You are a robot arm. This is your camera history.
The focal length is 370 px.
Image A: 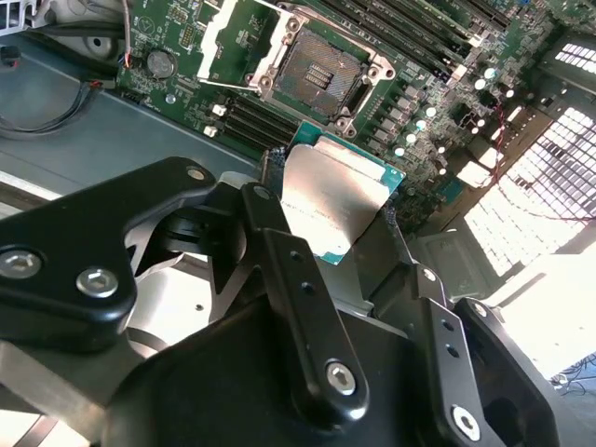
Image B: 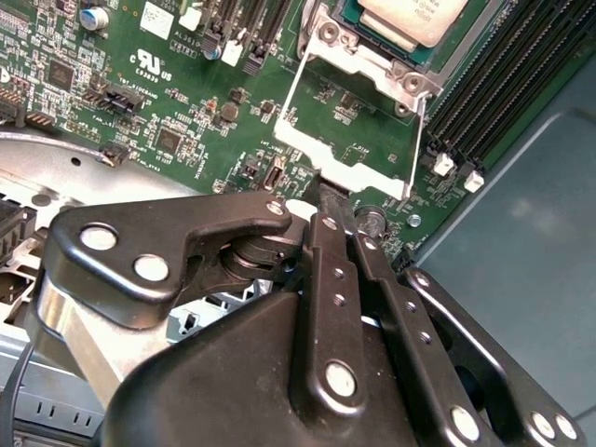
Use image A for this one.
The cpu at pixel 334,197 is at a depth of 6.0 inches.
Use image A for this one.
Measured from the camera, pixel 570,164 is 9.7 inches away.
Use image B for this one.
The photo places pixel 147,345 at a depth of 2.7 inches.
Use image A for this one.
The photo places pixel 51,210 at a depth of 2.9 inches.
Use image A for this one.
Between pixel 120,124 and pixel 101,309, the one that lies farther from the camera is pixel 120,124.
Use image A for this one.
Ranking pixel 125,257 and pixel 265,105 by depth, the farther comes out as pixel 265,105.
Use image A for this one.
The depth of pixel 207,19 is 10.6 inches.
